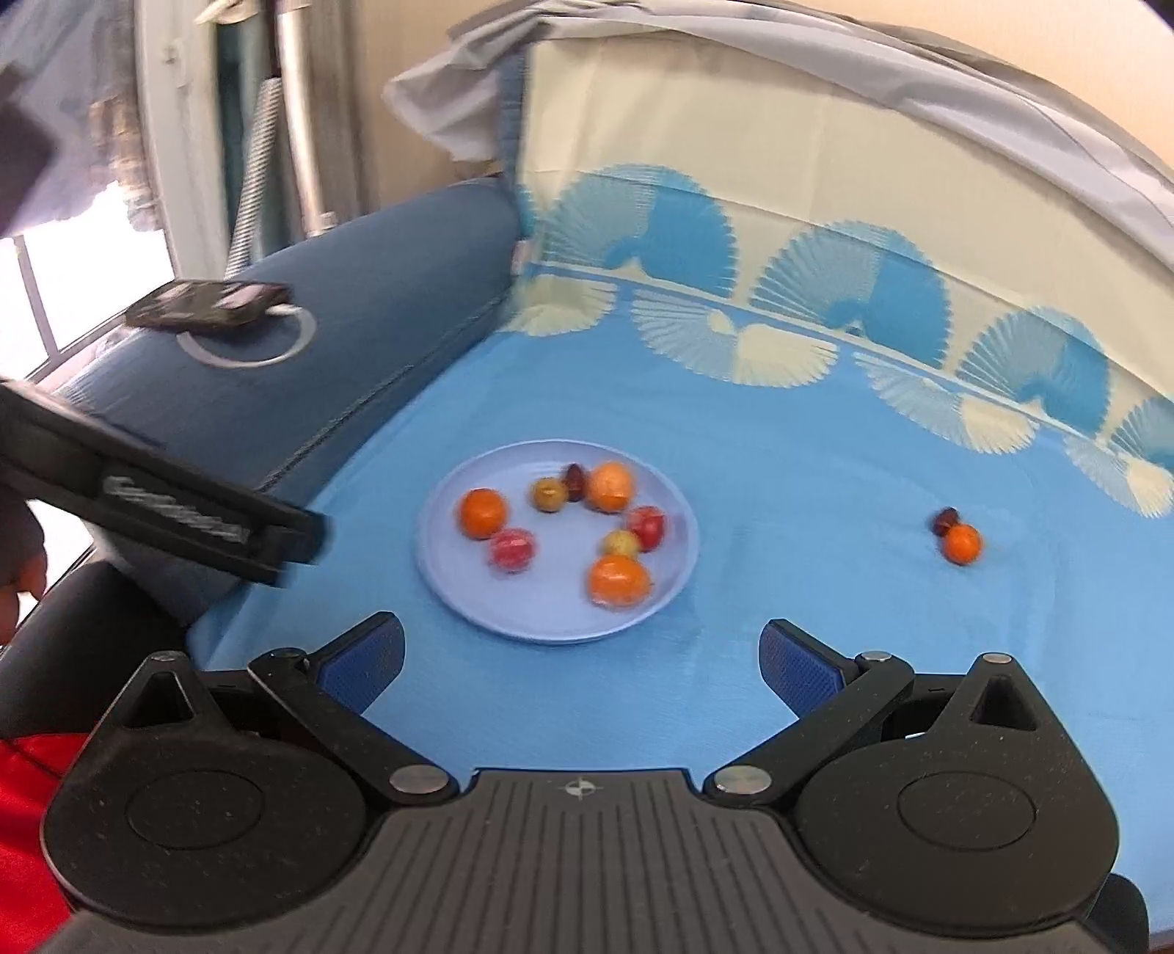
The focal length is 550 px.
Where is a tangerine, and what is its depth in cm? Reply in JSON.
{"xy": [483, 514], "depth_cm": 39.9}
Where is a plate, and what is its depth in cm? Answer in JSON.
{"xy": [544, 604], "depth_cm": 37.0}
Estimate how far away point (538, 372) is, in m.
0.60
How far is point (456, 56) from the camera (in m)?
0.58
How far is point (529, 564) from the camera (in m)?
0.39
